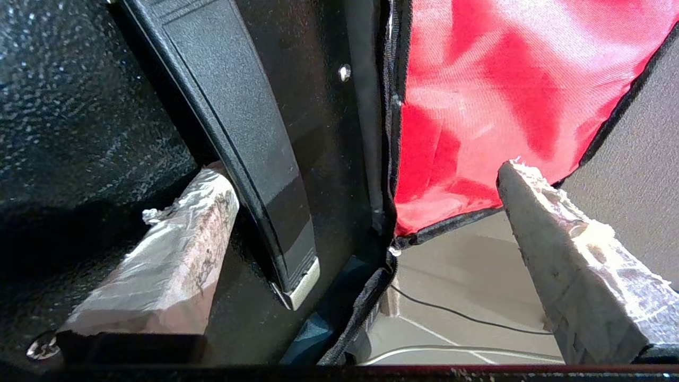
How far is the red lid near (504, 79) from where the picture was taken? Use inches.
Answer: 8.2 inches
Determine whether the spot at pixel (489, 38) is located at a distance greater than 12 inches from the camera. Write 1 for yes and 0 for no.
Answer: 0
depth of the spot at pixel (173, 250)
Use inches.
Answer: 3.1 inches
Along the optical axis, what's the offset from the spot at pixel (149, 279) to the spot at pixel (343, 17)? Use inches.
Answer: 3.9 inches
